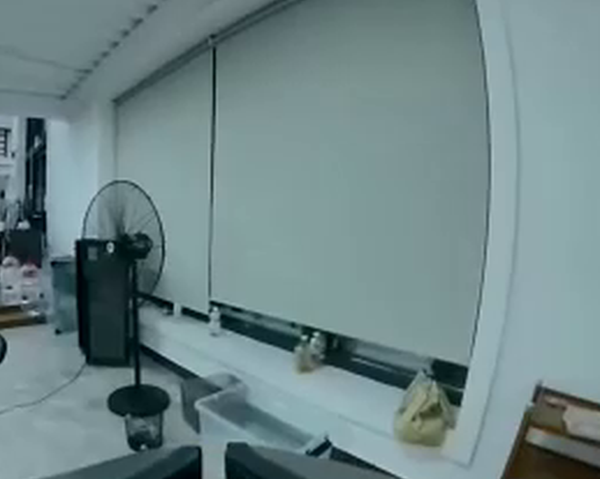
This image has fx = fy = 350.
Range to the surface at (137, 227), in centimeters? Roughly 199 centimeters.
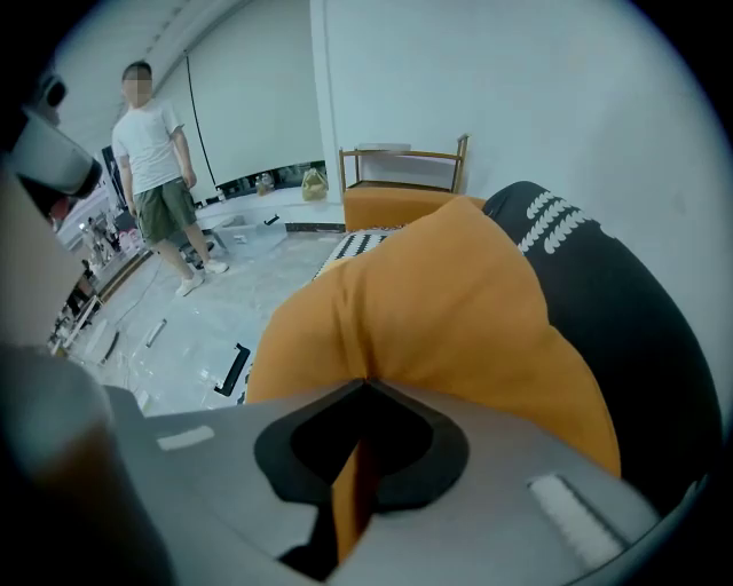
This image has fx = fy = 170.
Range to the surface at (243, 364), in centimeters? Roughly 71 centimeters.
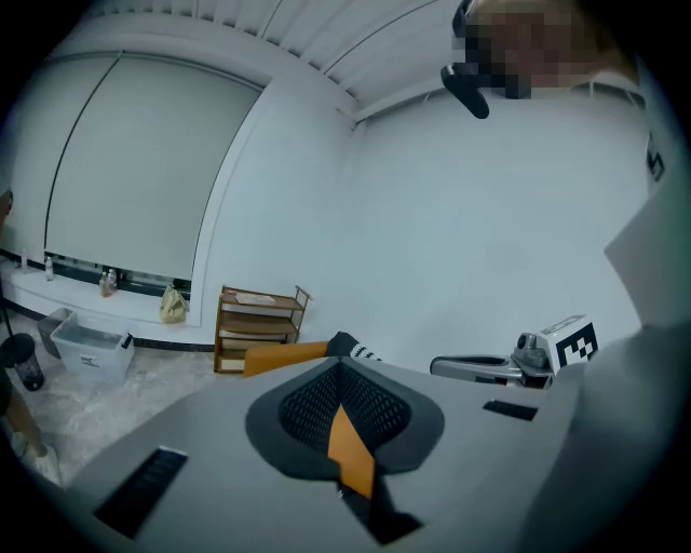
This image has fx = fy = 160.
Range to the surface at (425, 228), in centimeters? Roughly 90 centimeters.
